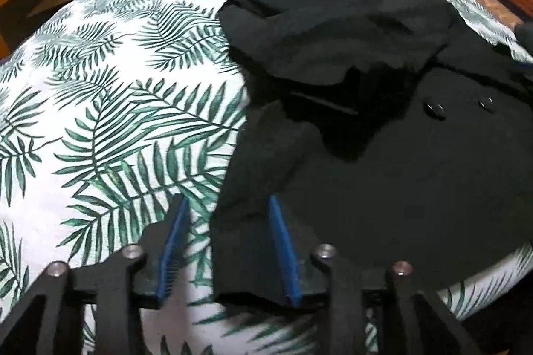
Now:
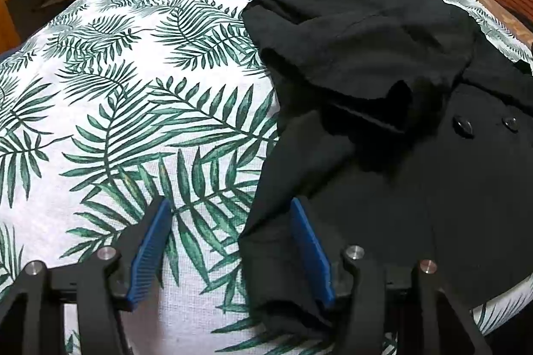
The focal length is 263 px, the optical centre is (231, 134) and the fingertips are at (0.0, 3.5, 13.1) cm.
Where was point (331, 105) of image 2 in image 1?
[292, 94]
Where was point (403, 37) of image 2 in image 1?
[363, 26]
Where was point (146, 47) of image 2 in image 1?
[128, 52]
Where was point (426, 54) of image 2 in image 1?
[390, 40]
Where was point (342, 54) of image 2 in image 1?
[302, 45]
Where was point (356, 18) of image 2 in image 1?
[322, 10]
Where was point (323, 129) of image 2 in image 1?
[287, 117]
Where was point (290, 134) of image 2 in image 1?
[254, 123]
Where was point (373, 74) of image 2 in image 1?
[329, 62]
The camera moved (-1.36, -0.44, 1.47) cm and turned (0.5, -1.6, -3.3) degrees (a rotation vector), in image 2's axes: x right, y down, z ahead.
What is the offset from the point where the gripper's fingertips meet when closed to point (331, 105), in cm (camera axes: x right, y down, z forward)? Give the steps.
Same point in image 1: (292, 94)
Lens distortion: too large to triangulate
Depth ≈ 14.3 cm
Right of the camera ≈ 5.8 cm
Down from the camera ≈ -1.7 cm
From the fingertips = (right, down, depth) − fingertips = (5.8, -1.7, 14.3) − (0.0, 3.5, 13.1) = (5.8, -5.2, 1.2) cm
Would the fingertips close on that exact spot? no
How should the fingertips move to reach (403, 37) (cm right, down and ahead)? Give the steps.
Same point in image 1: (363, 26)
Lens distortion: too large to triangulate
Depth ≈ 16.1 cm
Right of the camera ≈ 13.3 cm
Down from the camera ≈ -7.5 cm
From the fingertips = (right, down, depth) − fingertips = (13.3, -7.5, 16.1) − (0.0, 3.5, 13.1) = (13.3, -11.0, 3.0) cm
Would the fingertips close on that exact spot? no
